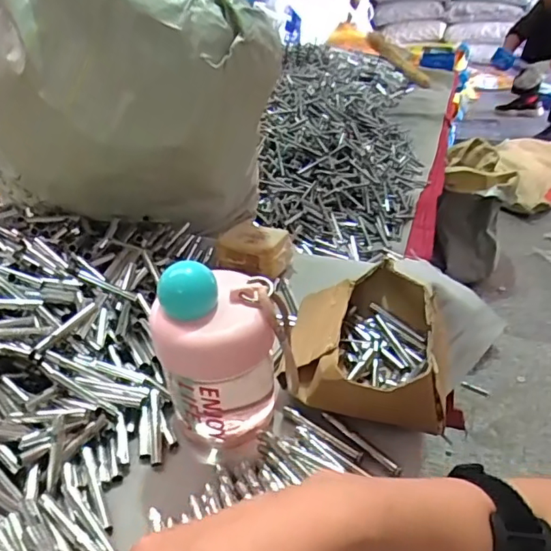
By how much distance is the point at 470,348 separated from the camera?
2.220 ft

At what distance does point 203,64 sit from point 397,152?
3.510 feet

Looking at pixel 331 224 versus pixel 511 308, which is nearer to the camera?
pixel 331 224

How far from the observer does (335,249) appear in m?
1.03

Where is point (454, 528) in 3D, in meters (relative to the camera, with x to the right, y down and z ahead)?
(0.085, 0.121, 0.253)

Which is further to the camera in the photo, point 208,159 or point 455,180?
point 455,180

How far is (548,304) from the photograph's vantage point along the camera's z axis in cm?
171.3

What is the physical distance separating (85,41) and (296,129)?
69.0 cm

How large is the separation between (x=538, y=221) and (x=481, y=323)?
1777 mm

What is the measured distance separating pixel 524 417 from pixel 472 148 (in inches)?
39.86

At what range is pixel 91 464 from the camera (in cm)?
41.2

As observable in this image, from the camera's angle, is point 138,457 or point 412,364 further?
point 412,364

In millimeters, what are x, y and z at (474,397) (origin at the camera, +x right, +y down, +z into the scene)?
(508, 311, 1353)

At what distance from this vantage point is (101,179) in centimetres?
61.6

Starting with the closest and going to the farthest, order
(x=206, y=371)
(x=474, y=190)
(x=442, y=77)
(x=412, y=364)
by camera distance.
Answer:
(x=206, y=371) < (x=412, y=364) < (x=474, y=190) < (x=442, y=77)

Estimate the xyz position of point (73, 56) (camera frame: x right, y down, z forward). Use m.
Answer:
(-0.203, -0.221, 0.533)

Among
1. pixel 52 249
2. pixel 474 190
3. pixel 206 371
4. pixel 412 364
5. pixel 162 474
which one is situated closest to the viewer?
pixel 206 371

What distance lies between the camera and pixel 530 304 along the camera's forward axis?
1.72m

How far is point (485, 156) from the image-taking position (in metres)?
1.87

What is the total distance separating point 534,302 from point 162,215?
1437mm

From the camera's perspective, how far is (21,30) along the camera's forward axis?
0.54m

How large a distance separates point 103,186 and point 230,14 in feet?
0.83

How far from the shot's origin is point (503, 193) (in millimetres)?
1631
